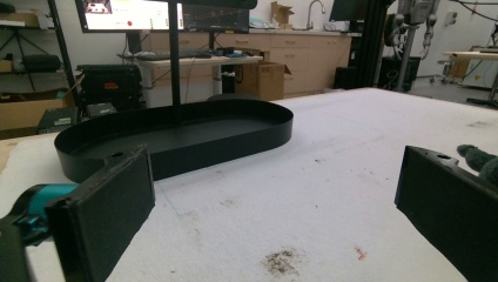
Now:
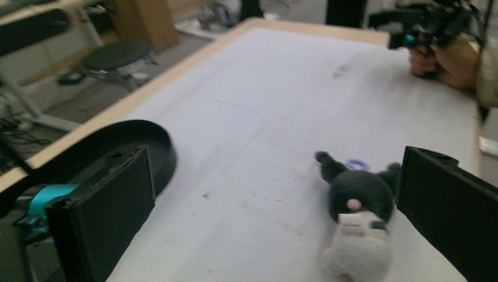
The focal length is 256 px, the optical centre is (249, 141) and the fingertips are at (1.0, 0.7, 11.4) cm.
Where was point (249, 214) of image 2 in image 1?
[365, 182]
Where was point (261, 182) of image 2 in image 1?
[380, 167]
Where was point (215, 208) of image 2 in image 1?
[327, 170]
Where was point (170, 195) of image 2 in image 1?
[281, 152]
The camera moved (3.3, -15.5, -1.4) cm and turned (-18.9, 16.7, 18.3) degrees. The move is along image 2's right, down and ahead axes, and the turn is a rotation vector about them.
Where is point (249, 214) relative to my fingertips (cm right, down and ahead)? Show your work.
Match in image 1: (365, 182)
Lens distortion: small
With the camera's turn undone = (365, 182) rotated by (18.9, -16.7, -18.3) degrees = (279, 73)
Parallax in y = 73 - 214 = -141 px
Pixels from centre = 73 - 141 = -68 px
Depth = (focal length × move down - pixels from centre × move ahead) / parallax = (256 × (-15.5) - (-68) × (-1.4)) / (-141) = (-3968 - 95.2) / (-141) = -4063.2 / (-141) = 28.8 cm
Right of the camera = (x - centre x) × depth / focal length = (249 - 249) × 28.8 / 256 = 0.0 cm
Down from the camera = (y - centre y) × depth / focal length = (214 - 141) × 28.8 / 256 = 8.2 cm
Offset = (right, down, depth) - fingertips = (0.0, 8.2, 28.8) - (1.0, 0.7, 11.4) = (-1.0, 7.5, 17.4) cm
Between the fingers? no
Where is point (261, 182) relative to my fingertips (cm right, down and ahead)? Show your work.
Match in image 1: (380, 167)
Lens distortion: small
With the camera's turn undone = (380, 167) rotated by (18.9, -16.7, -18.3) degrees = (288, 55)
Parallax in y = 55 - 182 = -127 px
Pixels from centre = 55 - 141 = -86 px
Depth = (focal length × move down - pixels from centre × move ahead) / parallax = (256 × (-15.5) - (-86) × (-1.4)) / (-127) = (-3968 - 120.4) / (-127) = -4088.4 / (-127) = 32.2 cm
Right of the camera = (x - centre x) × depth / focal length = (261 - 249) × 32.2 / 256 = 1.5 cm
Down from the camera = (y - centre y) × depth / focal length = (182 - 141) × 32.2 / 256 = 5.2 cm
Offset = (right, down, depth) - fingertips = (1.5, 5.2, 32.2) - (1.0, 0.7, 11.4) = (0.5, 4.5, 20.8) cm
Between the fingers? no
